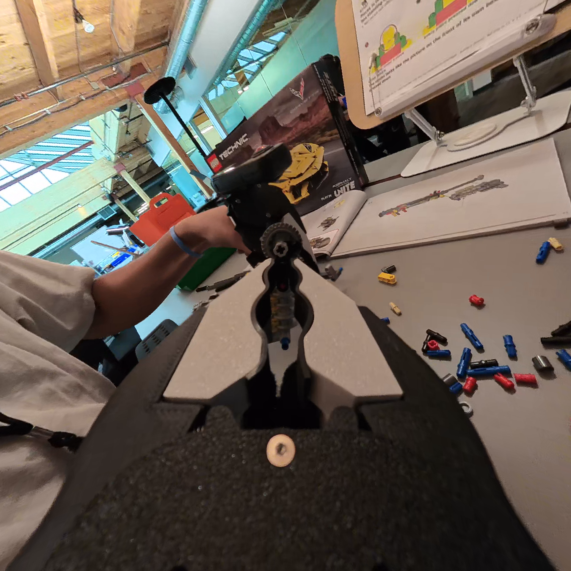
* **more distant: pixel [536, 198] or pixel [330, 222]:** Pixel [330, 222].
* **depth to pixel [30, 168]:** 477 cm.
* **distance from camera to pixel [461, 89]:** 293 cm.
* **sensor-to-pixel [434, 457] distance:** 5 cm.
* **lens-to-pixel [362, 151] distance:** 200 cm.
